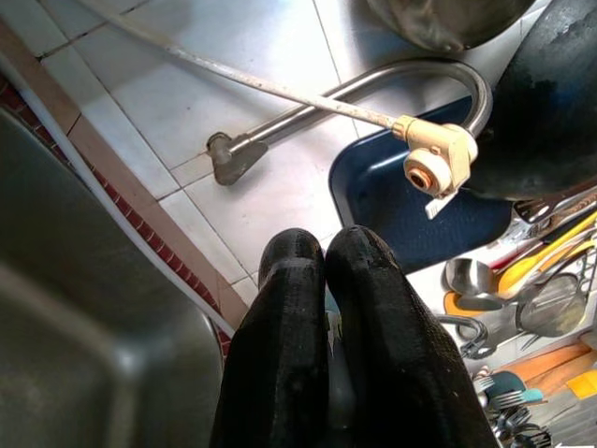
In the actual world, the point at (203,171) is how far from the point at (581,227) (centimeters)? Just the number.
62.3

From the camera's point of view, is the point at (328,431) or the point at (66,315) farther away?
point at (66,315)

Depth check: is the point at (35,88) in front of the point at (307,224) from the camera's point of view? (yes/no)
Yes.

